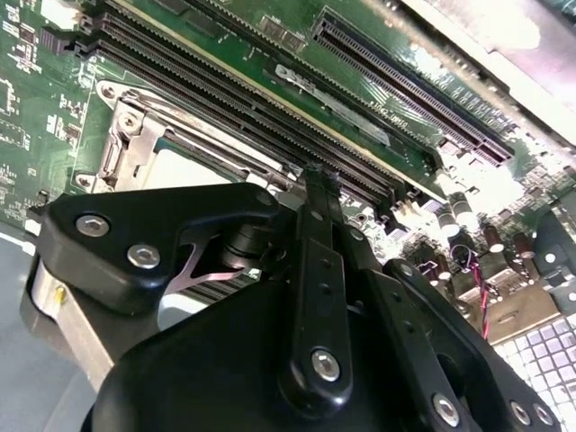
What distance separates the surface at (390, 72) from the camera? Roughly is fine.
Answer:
Its depth is about 12 cm.
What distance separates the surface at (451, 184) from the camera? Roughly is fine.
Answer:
Its depth is about 14 cm.
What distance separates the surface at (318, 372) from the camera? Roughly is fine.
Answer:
Its depth is about 6 cm.
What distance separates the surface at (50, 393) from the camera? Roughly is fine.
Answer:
Its depth is about 17 cm.
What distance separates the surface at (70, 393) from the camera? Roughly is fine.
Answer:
Its depth is about 18 cm.
